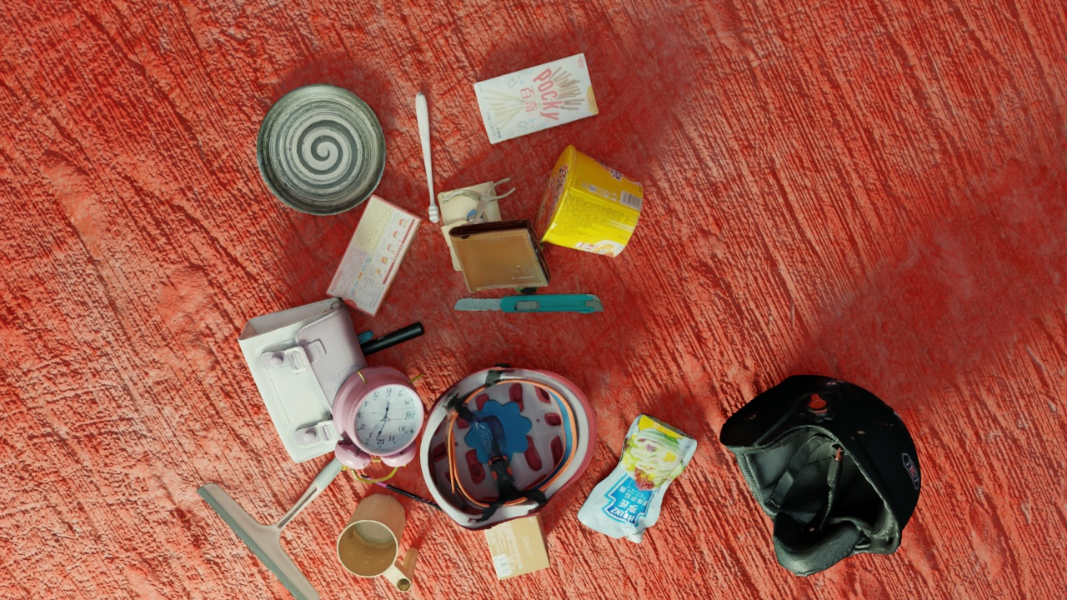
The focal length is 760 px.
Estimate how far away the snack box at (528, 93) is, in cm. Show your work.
Edge pixels: (481, 114), (591, 83)
Actual span ≈ 15.8 cm
Span in pixels = √((591 − 481)² + (114 − 83)²) = 114 px
Depth = focal length × actual span / span in pixels = 760 × 15.8 / 114 = 105.3 cm
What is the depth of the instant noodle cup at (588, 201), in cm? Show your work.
Edge pixels: (574, 146), (542, 241)
Actual span ≈ 13.5 cm
Span in pixels = √((574 − 542)² + (241 − 146)²) = 100 px
Depth = focal length × actual span / span in pixels = 760 × 13.5 / 100 = 102.6 cm
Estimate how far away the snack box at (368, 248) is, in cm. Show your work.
Edge pixels: (397, 206), (348, 304)
Actual span ≈ 15.5 cm
Span in pixels = √((397 − 348)² + (304 − 206)²) = 110 px
Depth = focal length × actual span / span in pixels = 760 × 15.5 / 110 = 107.1 cm
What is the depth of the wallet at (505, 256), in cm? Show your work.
Edge pixels: (455, 254), (543, 254)
Actual span ≈ 11.6 cm
Span in pixels = 543 − 455 = 88 px
Depth = focal length × actual span / span in pixels = 760 × 11.6 / 88 = 100.2 cm
